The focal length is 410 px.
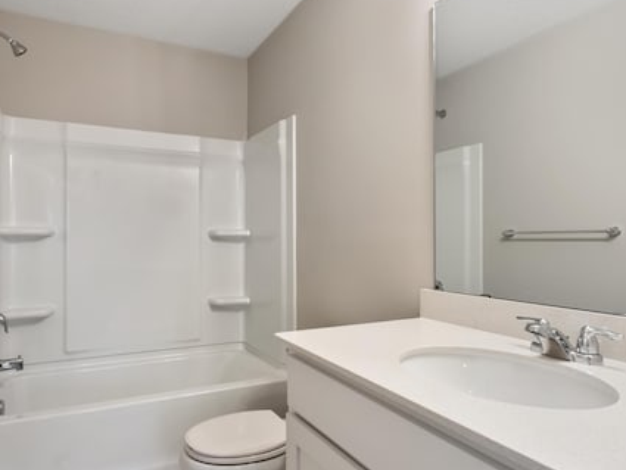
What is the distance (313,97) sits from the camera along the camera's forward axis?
208cm

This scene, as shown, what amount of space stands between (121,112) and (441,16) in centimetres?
196

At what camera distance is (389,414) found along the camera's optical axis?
0.77 metres

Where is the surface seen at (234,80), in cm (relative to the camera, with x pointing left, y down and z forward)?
(57, -109, 286)

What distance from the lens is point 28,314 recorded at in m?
2.07

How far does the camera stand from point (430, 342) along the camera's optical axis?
43.0 inches

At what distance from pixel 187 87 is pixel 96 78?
1.84 feet

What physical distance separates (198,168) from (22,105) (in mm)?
1036

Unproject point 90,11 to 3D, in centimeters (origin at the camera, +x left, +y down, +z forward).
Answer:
(124, -124, 219)

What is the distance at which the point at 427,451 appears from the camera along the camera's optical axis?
26.9 inches

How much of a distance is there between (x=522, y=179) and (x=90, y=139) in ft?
7.25

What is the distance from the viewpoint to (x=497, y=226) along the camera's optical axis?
4.15 feet

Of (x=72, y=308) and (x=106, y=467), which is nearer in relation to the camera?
(x=106, y=467)

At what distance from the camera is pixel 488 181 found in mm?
1294

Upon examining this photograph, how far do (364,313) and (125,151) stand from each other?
5.70 feet

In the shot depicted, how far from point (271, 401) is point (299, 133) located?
1.40 meters

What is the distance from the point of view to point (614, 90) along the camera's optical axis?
100cm

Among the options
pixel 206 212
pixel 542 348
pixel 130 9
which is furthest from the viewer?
pixel 206 212

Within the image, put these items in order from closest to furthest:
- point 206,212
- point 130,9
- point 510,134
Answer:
point 510,134 < point 130,9 < point 206,212

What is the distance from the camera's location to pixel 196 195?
2635mm

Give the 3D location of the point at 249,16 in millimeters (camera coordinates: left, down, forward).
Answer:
(370, -1235, 2307)

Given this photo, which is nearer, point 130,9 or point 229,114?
point 130,9

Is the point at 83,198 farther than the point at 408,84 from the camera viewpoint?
Yes
